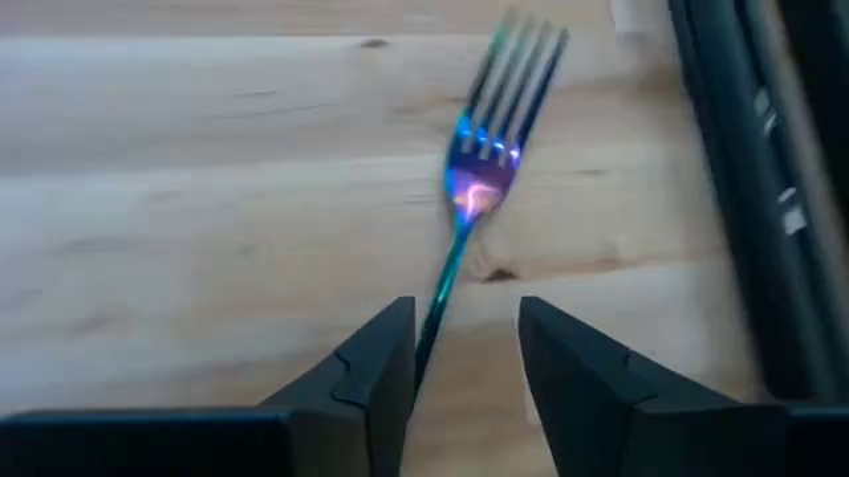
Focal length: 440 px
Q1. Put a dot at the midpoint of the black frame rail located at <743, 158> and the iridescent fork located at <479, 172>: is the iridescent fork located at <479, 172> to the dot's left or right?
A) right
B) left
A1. B

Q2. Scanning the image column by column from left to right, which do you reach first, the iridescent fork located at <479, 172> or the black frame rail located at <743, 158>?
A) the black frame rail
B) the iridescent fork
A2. B

